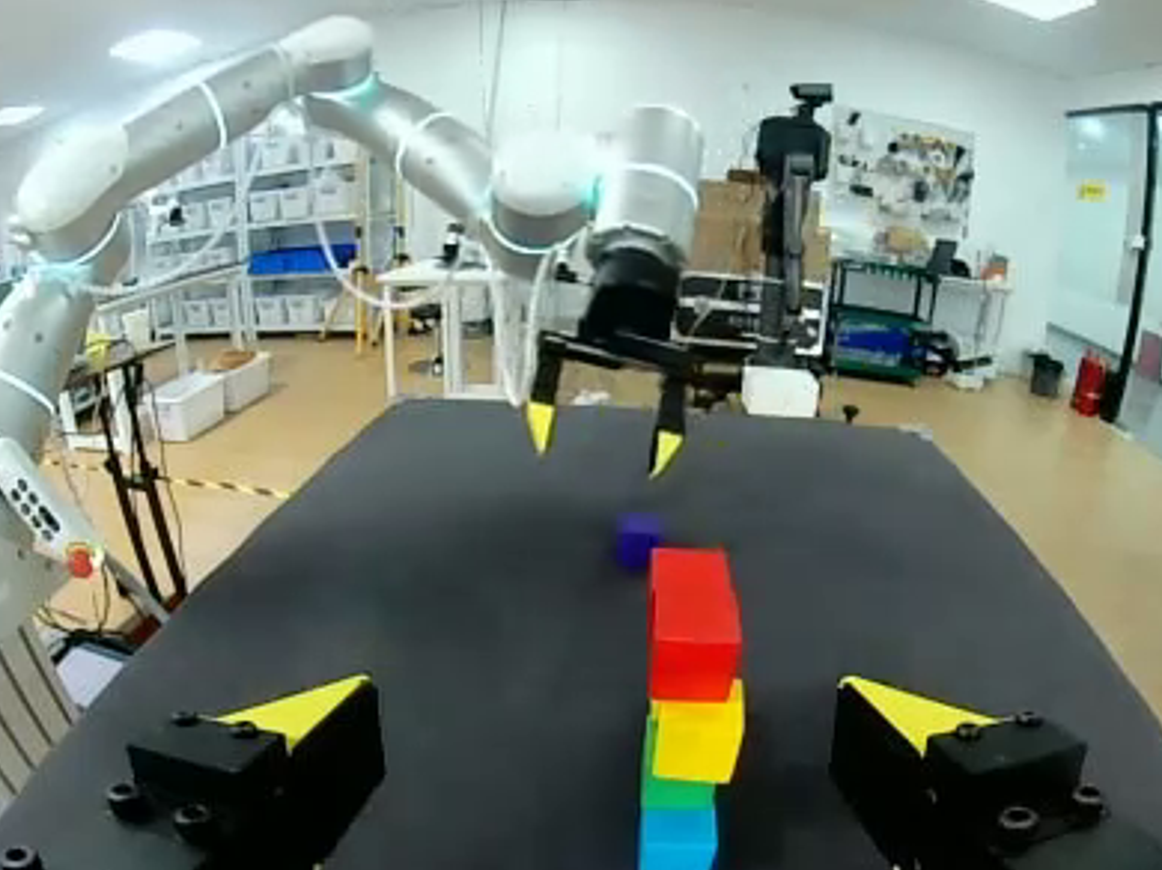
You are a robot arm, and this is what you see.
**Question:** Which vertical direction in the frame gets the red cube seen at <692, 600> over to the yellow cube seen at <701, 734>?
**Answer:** down

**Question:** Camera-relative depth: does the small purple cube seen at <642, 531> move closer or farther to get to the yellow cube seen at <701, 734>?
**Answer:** closer

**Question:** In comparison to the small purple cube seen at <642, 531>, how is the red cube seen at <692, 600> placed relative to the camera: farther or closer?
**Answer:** closer

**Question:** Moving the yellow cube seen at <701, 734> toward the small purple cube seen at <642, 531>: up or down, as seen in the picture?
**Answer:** up

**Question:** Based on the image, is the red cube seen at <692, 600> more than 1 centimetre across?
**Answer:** Yes.

